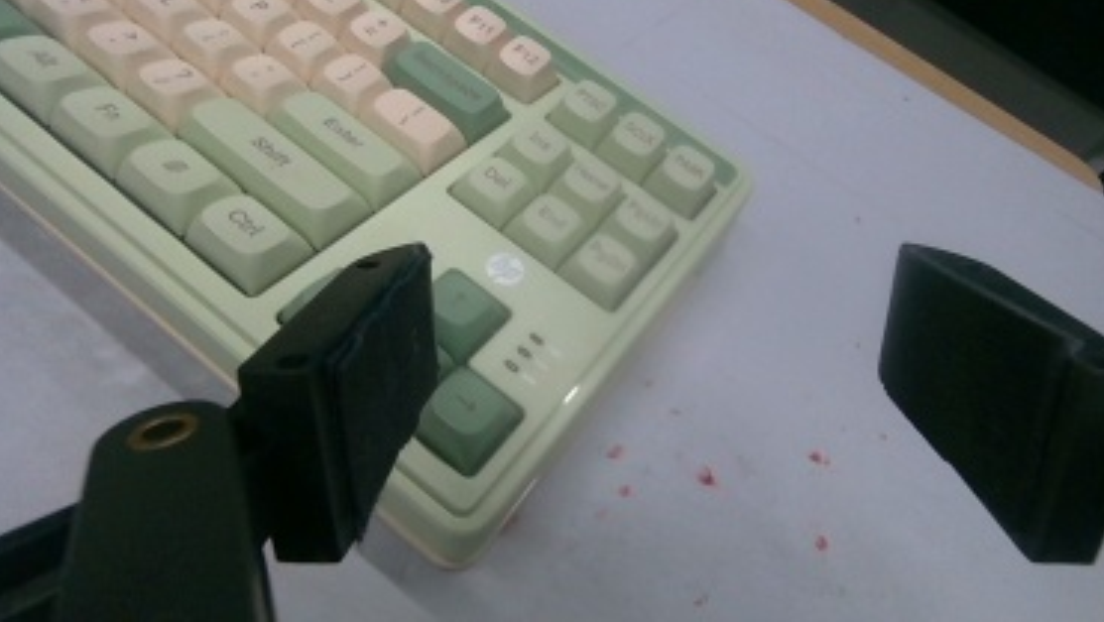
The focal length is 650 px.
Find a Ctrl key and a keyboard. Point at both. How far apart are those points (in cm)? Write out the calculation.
Ctrl key: at (239, 236), depth ≈ 14.7 cm
Keyboard: at (275, 108), depth ≈ 17.5 cm
Offset across the image ≈ 3.7 cm
Depth offset = 17.5 - 14.7 = 2.8 cm
Straight-line distance = √(offset across the image² + depth offset²) = √(3.7² + 2.8²) = 4.6 cm
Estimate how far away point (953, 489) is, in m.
0.209
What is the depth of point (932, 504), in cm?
20.3
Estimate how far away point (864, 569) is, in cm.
18.0
